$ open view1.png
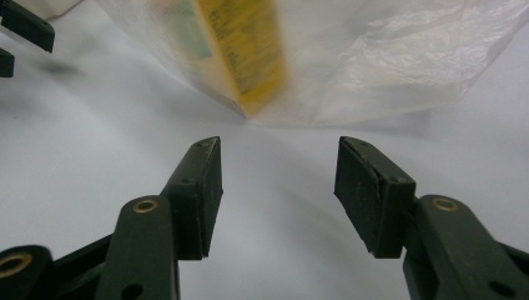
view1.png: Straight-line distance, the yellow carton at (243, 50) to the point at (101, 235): 13.7 centimetres.
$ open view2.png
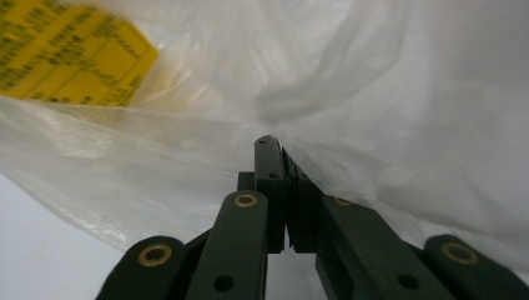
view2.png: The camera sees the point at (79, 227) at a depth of 12.6 centimetres.
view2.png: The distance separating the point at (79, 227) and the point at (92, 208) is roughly 1.0 centimetres.
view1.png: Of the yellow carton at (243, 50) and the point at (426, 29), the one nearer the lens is the yellow carton at (243, 50).
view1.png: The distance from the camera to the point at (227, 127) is 18.4 centimetres.
